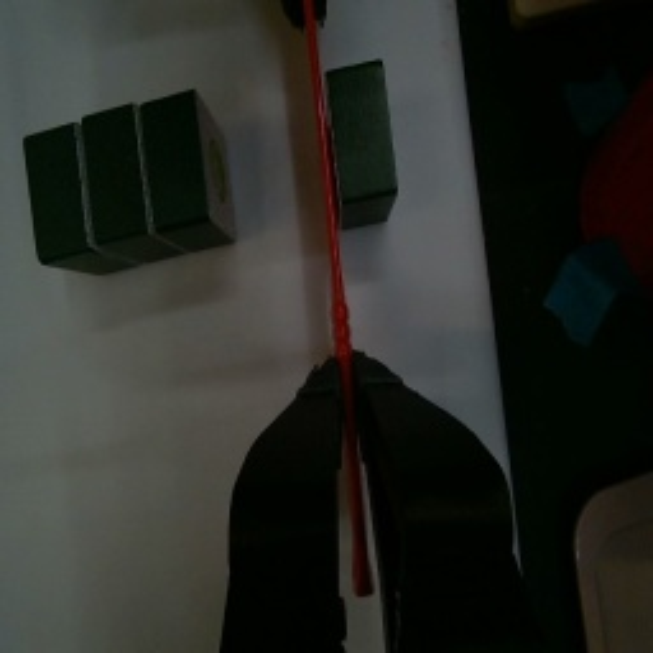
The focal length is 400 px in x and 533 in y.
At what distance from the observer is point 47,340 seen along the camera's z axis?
163mm

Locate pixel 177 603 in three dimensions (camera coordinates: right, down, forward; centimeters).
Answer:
(-6.1, 8.4, 16.0)

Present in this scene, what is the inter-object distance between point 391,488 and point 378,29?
0.137 metres

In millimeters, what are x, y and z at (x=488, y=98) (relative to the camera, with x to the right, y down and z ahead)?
(62, -67, 155)

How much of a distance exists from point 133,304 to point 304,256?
0.071 meters

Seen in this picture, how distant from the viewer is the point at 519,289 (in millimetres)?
154

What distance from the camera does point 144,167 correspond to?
0.428ft

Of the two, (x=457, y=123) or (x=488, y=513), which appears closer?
(x=488, y=513)

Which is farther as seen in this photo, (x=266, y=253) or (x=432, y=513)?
(x=266, y=253)

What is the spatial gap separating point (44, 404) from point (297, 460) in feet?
0.453

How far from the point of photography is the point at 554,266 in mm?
153

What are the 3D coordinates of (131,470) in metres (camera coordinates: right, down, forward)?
(-0.081, 0.044, 0.161)

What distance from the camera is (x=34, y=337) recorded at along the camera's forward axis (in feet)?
0.537

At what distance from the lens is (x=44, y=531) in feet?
0.534

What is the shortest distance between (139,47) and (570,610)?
240 mm

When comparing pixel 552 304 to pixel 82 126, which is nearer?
pixel 82 126

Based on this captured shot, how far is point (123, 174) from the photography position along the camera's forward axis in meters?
0.131

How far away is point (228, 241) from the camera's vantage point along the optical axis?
15.5 centimetres

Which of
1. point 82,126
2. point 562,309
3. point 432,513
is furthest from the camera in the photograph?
point 562,309

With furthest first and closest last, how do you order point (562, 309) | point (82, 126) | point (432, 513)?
point (562, 309) → point (82, 126) → point (432, 513)

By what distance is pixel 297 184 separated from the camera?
0.159 metres

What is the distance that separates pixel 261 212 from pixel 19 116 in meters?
0.107
